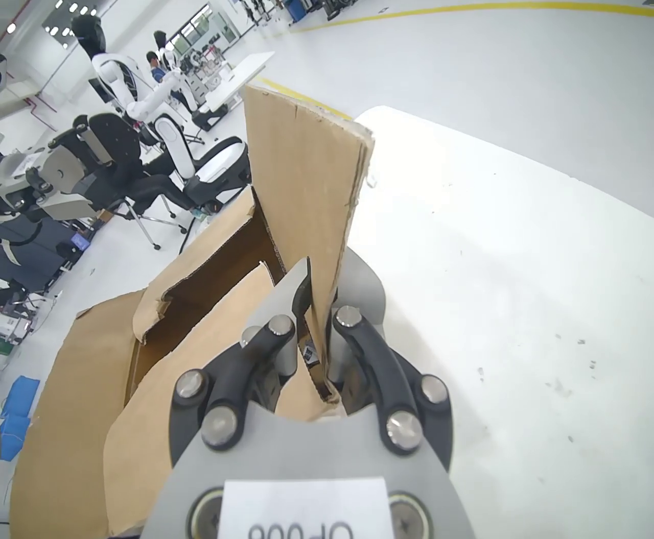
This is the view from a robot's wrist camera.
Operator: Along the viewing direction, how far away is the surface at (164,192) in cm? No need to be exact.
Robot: about 193 centimetres
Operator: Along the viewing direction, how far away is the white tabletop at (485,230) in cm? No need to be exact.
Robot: about 30 centimetres
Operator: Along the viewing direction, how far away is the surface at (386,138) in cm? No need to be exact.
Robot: about 51 centimetres
